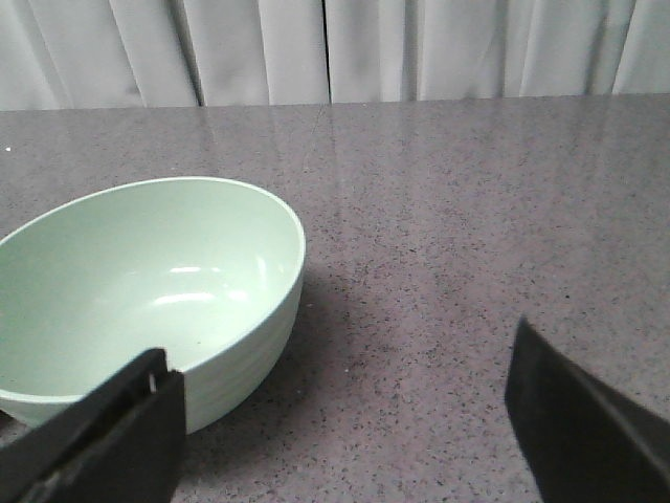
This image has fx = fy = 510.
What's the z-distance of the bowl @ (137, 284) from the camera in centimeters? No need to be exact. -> 39
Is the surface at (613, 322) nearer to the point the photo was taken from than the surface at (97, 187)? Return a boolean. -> true
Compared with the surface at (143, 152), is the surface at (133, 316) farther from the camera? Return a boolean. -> false
